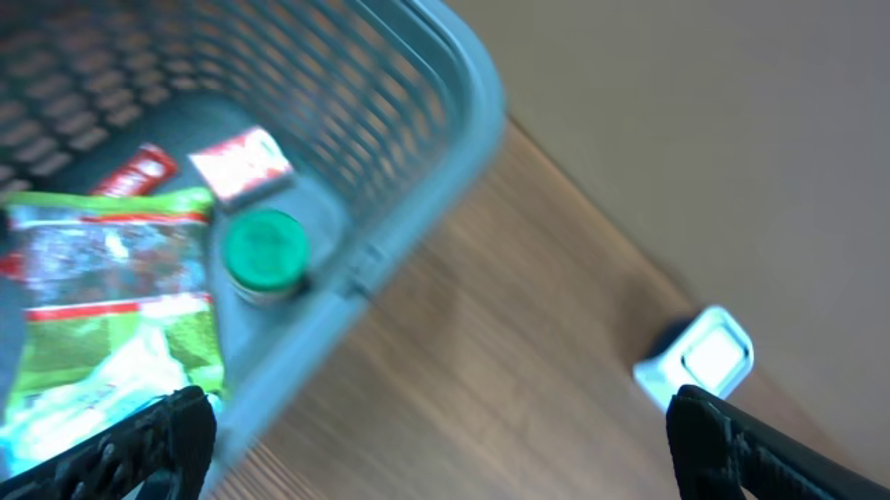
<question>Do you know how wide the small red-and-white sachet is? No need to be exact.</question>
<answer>74 millimetres</answer>
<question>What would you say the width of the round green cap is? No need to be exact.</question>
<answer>65 millimetres</answer>
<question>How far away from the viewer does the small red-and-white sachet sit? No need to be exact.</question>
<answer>436 millimetres</answer>
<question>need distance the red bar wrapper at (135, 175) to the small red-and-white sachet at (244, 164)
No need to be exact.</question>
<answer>92 millimetres</answer>
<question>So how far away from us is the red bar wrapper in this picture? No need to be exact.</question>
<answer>405 millimetres</answer>
